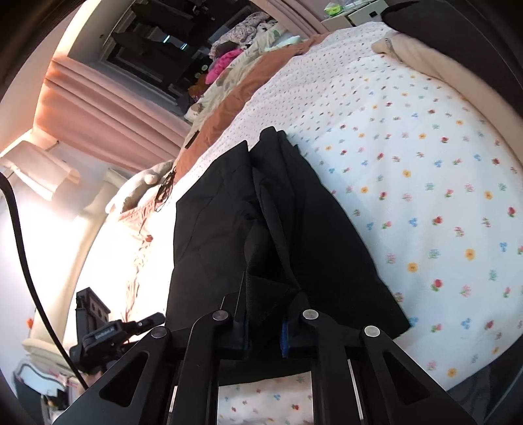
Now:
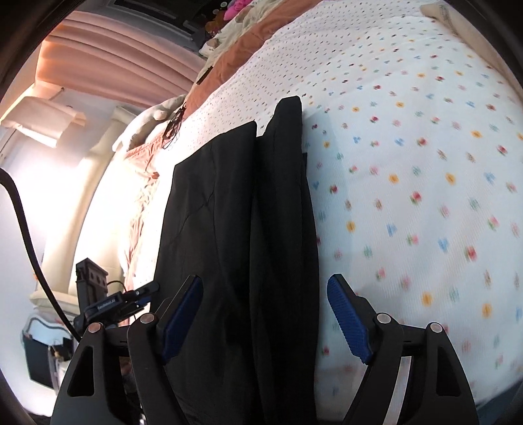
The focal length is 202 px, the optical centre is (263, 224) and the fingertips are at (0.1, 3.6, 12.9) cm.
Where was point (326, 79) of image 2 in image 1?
[302, 130]
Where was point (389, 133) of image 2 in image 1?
[356, 158]
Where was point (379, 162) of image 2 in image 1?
[351, 182]
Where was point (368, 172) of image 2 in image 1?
[345, 192]
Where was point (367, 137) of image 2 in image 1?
[340, 166]
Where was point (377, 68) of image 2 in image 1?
[341, 111]
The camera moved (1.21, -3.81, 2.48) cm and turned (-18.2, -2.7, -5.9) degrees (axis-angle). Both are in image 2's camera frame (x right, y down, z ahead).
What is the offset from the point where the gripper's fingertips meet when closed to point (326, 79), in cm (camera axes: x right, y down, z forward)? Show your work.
In image 1: (302, 130)
Lens distortion: too large to triangulate
Depth by eye ≈ 21.1 cm
Right of the camera ≈ 8.4 cm
Down from the camera ≈ -19.5 cm
Offset = (right, down, depth) - fingertips = (8.4, -19.5, 21.1) - (0.1, 3.6, 12.9) = (8.3, -23.1, 8.2) cm
Between the fingers? no
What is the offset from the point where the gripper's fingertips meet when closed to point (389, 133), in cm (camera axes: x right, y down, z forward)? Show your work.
In image 1: (356, 158)
Lens distortion: too large to triangulate
Depth by eye ≈ 13.0 cm
Right of the camera ≈ 10.3 cm
Down from the camera ≈ -7.5 cm
Offset = (right, down, depth) - fingertips = (10.3, -7.5, 13.0) - (0.1, 3.6, 12.9) = (10.2, -11.1, 0.1) cm
Between the fingers? no
